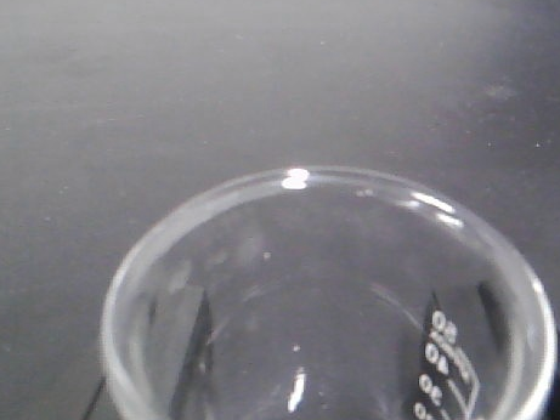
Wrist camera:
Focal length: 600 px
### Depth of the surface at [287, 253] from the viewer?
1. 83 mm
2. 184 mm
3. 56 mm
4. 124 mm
4.

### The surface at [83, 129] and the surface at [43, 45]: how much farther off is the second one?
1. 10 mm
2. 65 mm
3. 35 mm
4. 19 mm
2.

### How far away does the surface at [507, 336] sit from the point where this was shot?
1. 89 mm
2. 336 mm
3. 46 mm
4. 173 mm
1.

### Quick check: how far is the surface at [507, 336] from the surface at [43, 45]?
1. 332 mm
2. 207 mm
1.

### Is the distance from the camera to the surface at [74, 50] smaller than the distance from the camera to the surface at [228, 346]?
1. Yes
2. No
2.

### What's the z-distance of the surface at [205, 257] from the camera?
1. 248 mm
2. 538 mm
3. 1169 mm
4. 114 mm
4.

